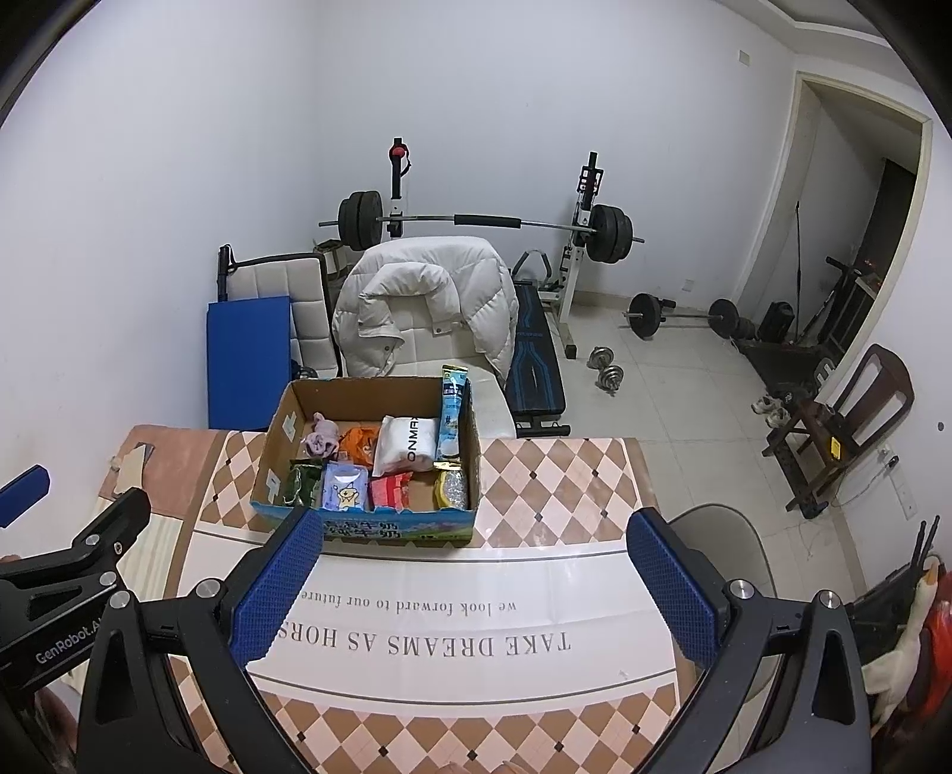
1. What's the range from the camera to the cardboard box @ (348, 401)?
Estimated at 63.3 centimeters.
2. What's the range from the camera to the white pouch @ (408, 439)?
Estimated at 57.8 centimeters.
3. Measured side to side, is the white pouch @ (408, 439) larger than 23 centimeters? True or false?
false
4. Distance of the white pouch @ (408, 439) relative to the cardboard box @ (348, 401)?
I get 14.5 centimeters.
